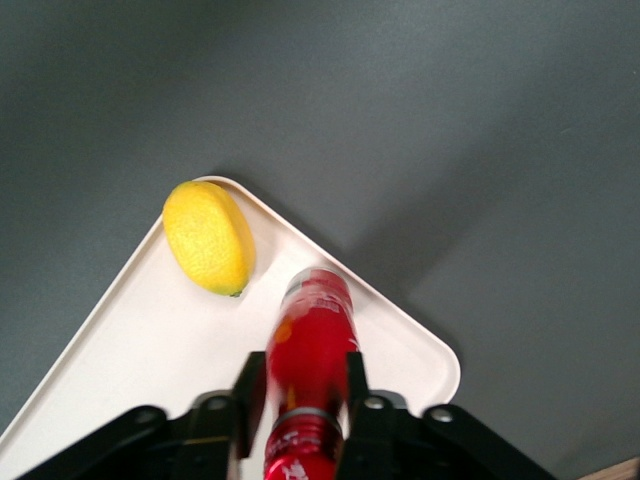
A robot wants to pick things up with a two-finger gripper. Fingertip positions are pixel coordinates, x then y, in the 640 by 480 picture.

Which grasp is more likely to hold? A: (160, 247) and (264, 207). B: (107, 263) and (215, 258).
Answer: A

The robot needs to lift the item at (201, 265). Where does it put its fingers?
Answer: [[168, 260], [262, 208]]

